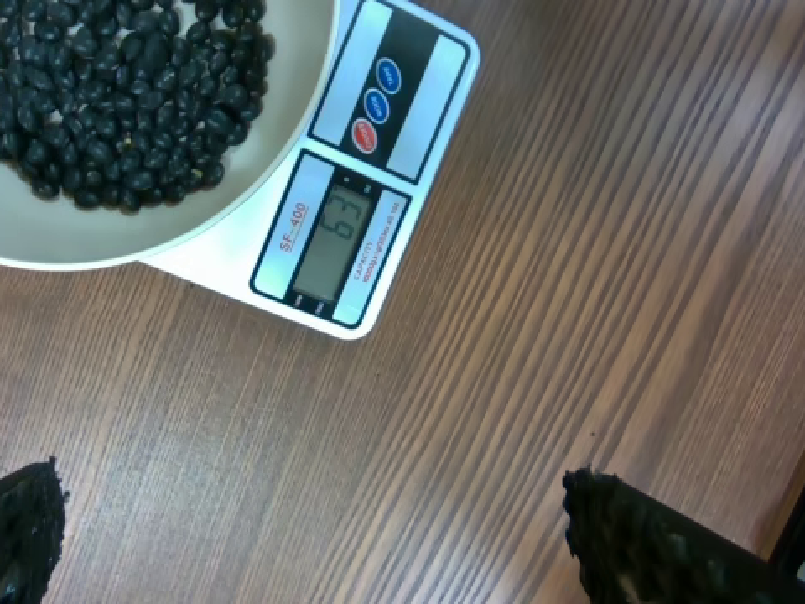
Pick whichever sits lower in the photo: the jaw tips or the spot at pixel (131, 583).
the spot at pixel (131, 583)
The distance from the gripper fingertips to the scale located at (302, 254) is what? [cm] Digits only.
16.5
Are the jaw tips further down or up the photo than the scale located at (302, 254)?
down
